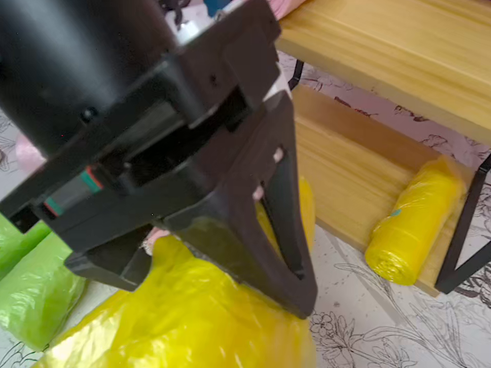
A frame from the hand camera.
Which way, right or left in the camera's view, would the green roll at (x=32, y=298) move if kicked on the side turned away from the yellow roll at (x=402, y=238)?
Right.
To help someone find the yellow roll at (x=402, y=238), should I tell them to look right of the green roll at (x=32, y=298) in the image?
Yes.
